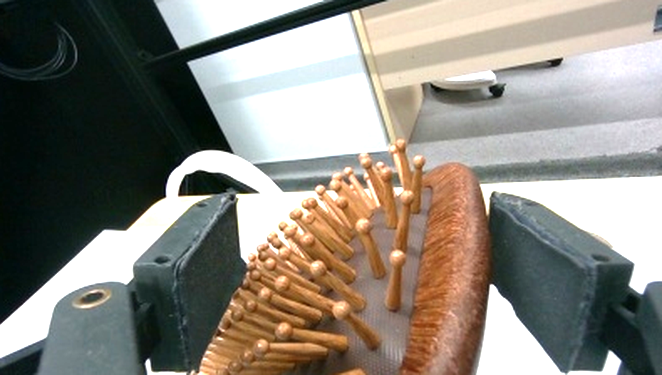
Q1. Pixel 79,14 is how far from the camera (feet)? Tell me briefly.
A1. The camera is separated from pixel 79,14 by 3.9 feet.

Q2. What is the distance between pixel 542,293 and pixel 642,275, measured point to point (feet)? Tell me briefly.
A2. Measured point to point, pixel 542,293 and pixel 642,275 are 0.6 feet apart.

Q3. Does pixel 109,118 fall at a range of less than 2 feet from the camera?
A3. no

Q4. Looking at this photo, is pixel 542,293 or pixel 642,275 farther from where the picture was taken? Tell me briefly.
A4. Of pixel 542,293 and pixel 642,275, the one sitting further away is pixel 642,275.

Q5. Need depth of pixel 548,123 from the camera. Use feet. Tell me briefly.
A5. The estimated depth of pixel 548,123 from the camera is 4.6 feet.

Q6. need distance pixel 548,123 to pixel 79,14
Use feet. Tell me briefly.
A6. From pixel 548,123 to pixel 79,14 it is 5.6 feet.

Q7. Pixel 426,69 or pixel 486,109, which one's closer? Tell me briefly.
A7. Of pixel 486,109 and pixel 426,69, nearest the camera position is pixel 426,69.

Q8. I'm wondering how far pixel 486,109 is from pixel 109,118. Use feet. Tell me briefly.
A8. The Euclidean distance from pixel 109,118 to pixel 486,109 measures 5.0 feet.

